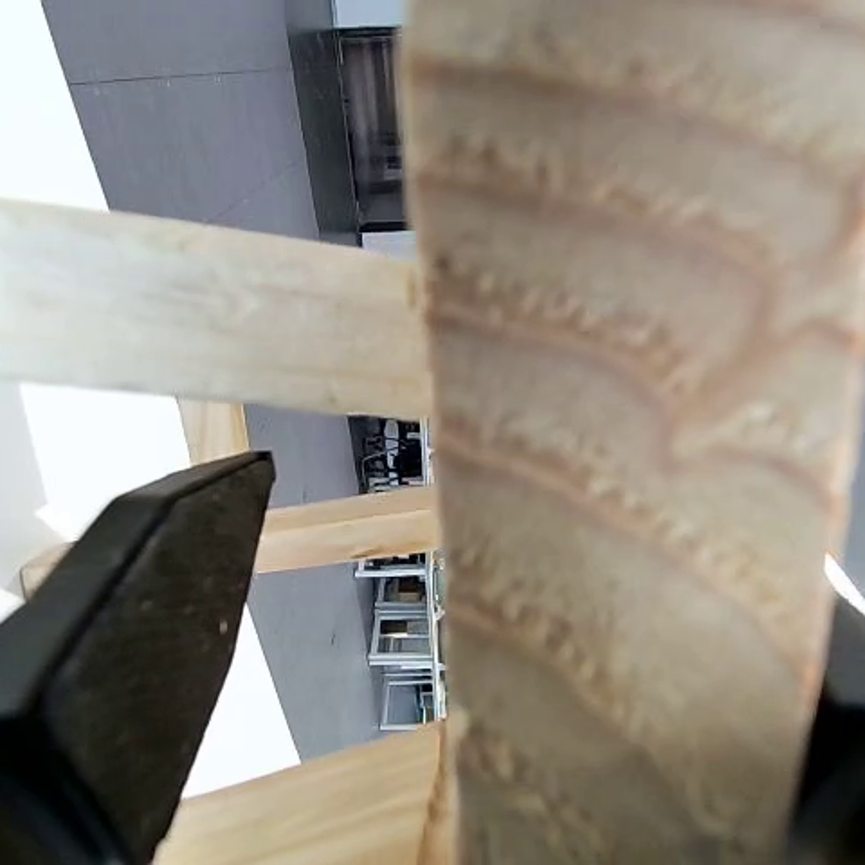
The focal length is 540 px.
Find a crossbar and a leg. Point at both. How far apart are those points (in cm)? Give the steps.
Crossbar: pixel (132, 298), depth ≈ 6.6 cm
Leg: pixel (655, 451), depth ≈ 4.0 cm
Offset in the image plane ≈ 5.7 cm
Depth offset = 6.6 - 4.0 = 2.6 cm
Distance = √(offset in the image plane² + depth offset²) = √(5.7² + 2.6²) = 6.3 cm
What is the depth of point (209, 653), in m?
0.075
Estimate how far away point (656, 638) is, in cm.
4.5
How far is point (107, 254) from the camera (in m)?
0.064
